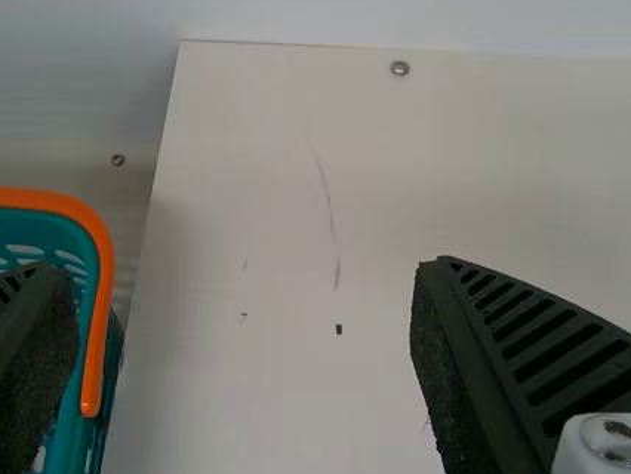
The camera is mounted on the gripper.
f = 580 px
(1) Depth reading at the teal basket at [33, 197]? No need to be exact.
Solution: Around 0.33 m.
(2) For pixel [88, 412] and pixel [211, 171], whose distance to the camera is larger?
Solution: Pixel [211, 171].
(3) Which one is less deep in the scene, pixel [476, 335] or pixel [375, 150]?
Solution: Pixel [476, 335].
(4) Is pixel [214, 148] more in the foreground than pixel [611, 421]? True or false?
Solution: False.
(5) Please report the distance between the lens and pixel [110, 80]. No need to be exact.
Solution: Around 0.48 m.
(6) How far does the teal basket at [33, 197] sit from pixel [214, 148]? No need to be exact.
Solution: Around 0.12 m.
